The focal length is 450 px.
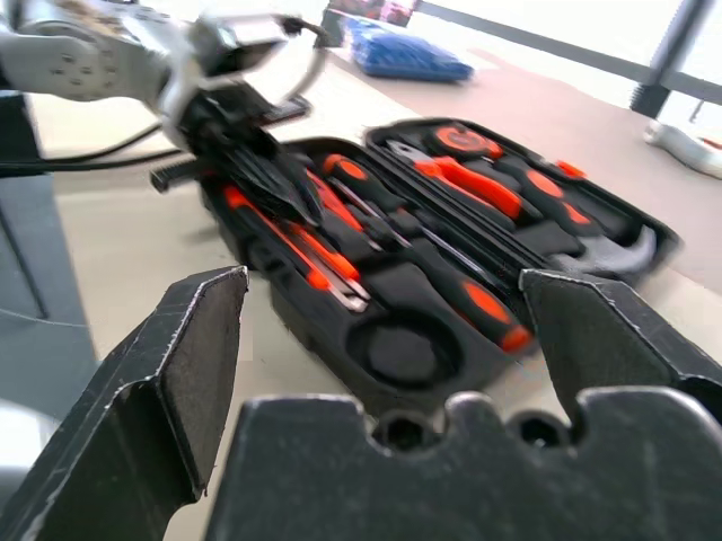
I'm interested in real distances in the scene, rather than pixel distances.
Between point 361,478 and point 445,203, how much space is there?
0.969 ft

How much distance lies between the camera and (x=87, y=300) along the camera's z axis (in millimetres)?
242

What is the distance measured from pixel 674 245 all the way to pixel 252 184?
30.3 cm

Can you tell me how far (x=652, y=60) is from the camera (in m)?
0.776

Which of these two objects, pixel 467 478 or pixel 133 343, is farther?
pixel 133 343

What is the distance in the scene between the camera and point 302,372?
8.80 inches

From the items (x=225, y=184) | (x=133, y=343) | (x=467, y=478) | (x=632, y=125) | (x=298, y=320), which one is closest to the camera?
(x=467, y=478)

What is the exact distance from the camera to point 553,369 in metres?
0.091

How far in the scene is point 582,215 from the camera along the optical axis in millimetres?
333

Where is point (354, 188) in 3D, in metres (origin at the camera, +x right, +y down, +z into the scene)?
(-0.001, -0.061, 0.340)

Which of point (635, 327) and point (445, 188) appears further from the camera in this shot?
point (445, 188)

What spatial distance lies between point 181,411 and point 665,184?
55.9 centimetres

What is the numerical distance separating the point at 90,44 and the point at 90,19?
17 mm

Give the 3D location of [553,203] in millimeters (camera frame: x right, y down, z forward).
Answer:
(151, -50, 338)

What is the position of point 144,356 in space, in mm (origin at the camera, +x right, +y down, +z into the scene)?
(-29, 12, 61)

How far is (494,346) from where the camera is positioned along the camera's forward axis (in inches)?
8.63

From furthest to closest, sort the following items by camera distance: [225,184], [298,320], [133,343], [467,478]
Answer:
[225,184]
[298,320]
[133,343]
[467,478]

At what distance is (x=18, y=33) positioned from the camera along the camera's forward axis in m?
0.262

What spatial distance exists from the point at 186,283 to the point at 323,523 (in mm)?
51

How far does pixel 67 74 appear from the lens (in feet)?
0.909

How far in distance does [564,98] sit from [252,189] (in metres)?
0.643

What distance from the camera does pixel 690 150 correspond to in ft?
1.678
